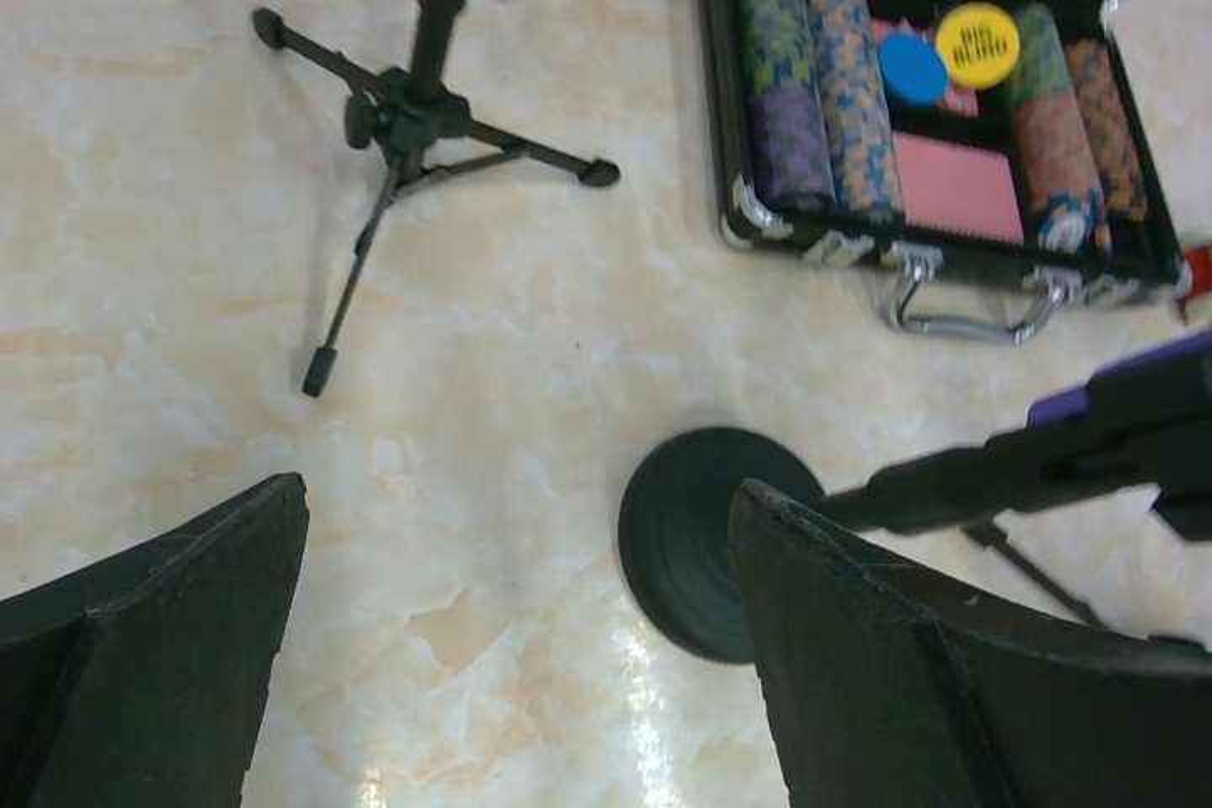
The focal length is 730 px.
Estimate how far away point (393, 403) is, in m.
0.326
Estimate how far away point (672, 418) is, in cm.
35.8
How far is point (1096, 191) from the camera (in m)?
0.420
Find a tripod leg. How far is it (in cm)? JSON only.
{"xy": [322, 362], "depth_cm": 30.7}
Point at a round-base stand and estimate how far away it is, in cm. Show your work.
Location: (689, 478)
Endpoints: (664, 634), (749, 432)
Size in pixels = √((749 − 664)² + (634 − 432)²) = 219 px
Actual size ≈ 10.4 cm
Distance from the camera = focal length × actual size ÷ size in pixels = 730 × 10.4 ÷ 219 = 34.7 cm
